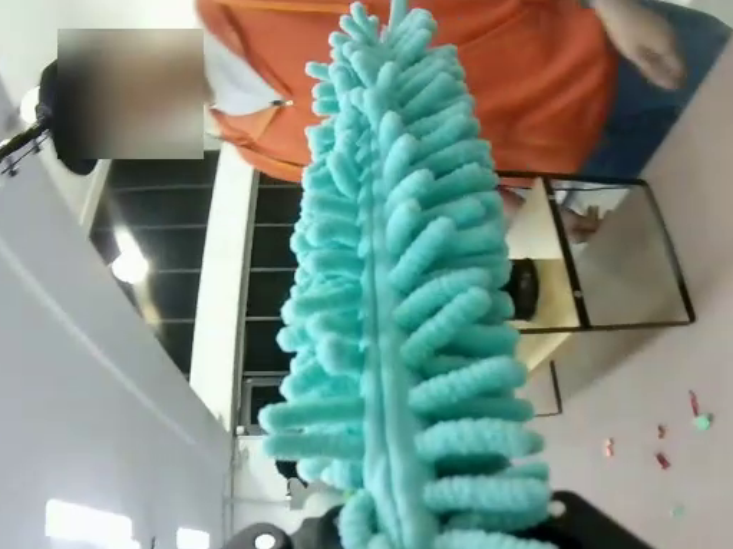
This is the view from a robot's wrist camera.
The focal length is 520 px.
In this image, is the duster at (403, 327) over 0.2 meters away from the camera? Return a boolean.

false

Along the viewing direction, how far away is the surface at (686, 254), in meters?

about 0.528 meters

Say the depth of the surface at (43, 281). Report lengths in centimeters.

about 221.6 centimeters

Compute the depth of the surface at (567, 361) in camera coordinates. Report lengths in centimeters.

about 84.4 centimeters

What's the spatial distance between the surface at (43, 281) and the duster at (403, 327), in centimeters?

about 264.8 centimeters

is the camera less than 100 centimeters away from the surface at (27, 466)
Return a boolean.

false

